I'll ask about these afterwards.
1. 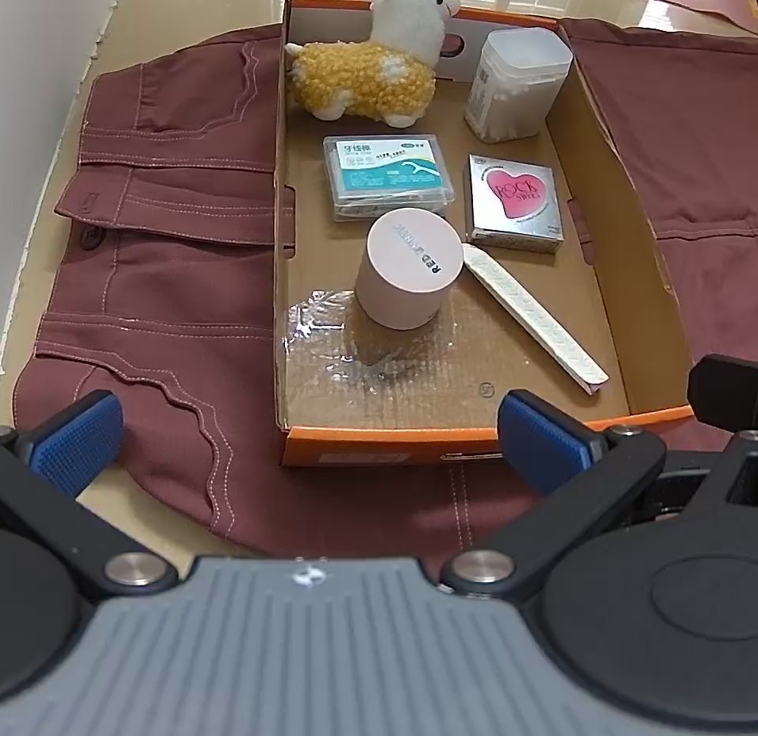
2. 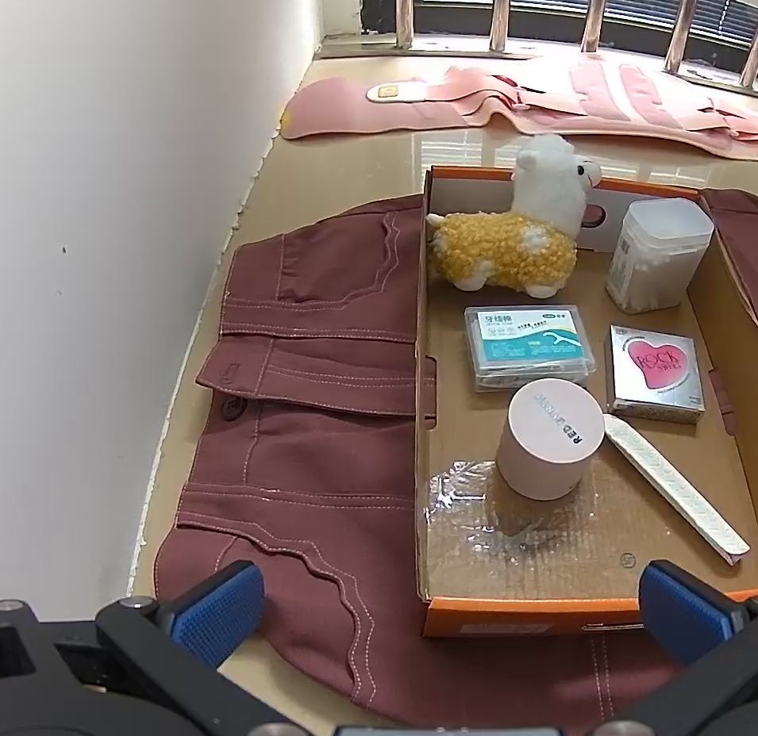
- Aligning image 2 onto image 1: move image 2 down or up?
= up
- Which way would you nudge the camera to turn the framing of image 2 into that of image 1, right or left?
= right
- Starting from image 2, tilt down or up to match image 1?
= down
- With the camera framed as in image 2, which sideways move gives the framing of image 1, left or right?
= right
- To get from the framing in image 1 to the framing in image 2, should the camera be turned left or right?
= left
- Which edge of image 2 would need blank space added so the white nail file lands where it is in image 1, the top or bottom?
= bottom
